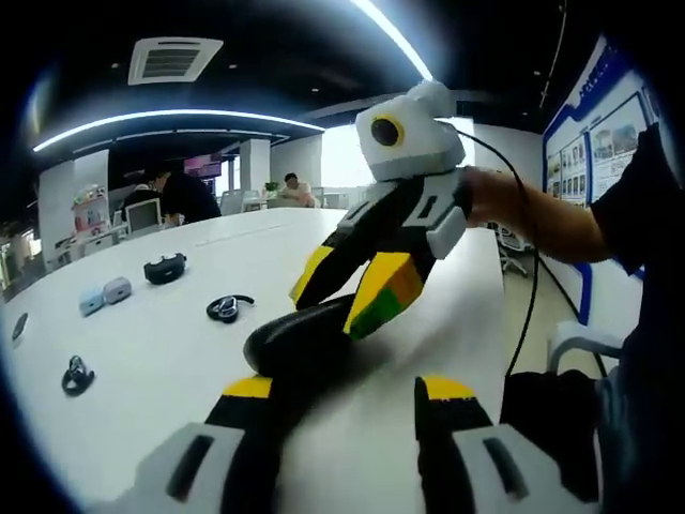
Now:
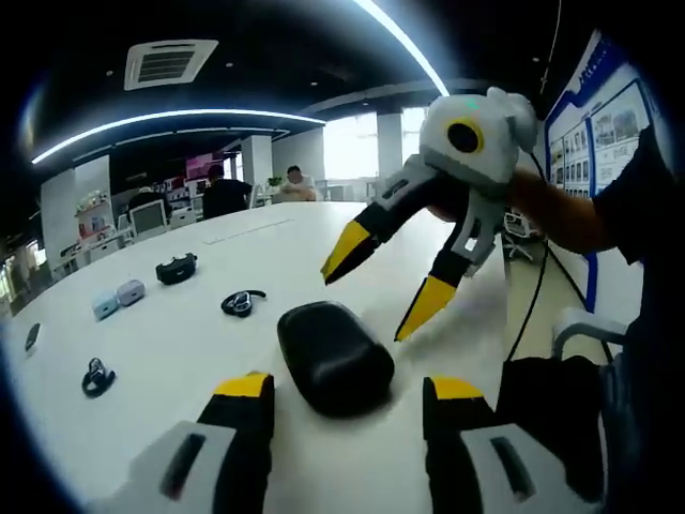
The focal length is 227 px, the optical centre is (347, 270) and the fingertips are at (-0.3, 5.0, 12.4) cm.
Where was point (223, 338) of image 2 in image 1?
[207, 343]
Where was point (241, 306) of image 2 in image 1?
[226, 312]
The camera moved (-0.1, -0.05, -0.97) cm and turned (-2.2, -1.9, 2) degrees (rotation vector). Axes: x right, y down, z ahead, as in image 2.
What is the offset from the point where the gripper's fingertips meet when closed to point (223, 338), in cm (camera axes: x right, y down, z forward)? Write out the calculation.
Same point in image 1: (207, 343)
Lens distortion: too large to triangulate
Depth by eye ≈ 16.1 cm
Right of the camera ≈ -10.3 cm
Down from the camera ≈ 5.7 cm
From the fingertips = (right, down, depth) - fingertips = (-10.3, 5.7, 16.1) - (-0.3, 5.0, 12.4) = (-10.0, 0.7, 3.7) cm
Between the fingers? no
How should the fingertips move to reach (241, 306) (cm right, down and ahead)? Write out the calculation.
Same point in image 1: (226, 312)
Lens distortion: too large to triangulate
Depth by eye ≈ 19.5 cm
Right of the camera ≈ -10.0 cm
Down from the camera ≈ 3.4 cm
From the fingertips = (right, down, depth) - fingertips = (-10.0, 3.4, 19.5) - (-0.3, 5.0, 12.4) = (-9.7, -1.6, 7.1) cm
Between the fingers? no
